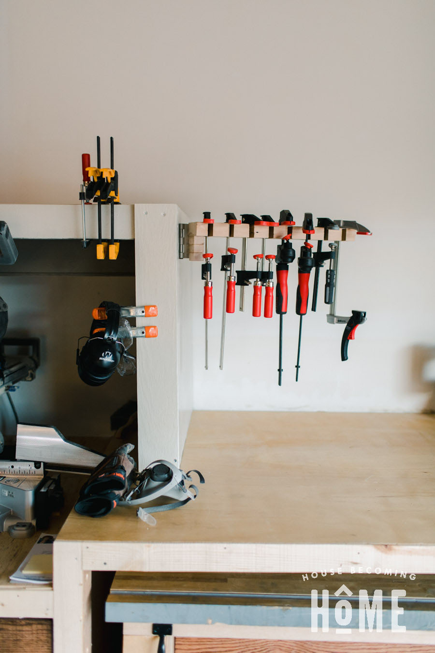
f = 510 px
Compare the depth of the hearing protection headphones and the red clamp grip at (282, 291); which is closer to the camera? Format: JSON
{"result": "hearing protection headphones"}

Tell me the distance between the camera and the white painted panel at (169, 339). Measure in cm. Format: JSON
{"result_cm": 126}

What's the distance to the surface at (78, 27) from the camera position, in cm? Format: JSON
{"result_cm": 168}

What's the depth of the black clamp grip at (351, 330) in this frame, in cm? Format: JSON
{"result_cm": 151}

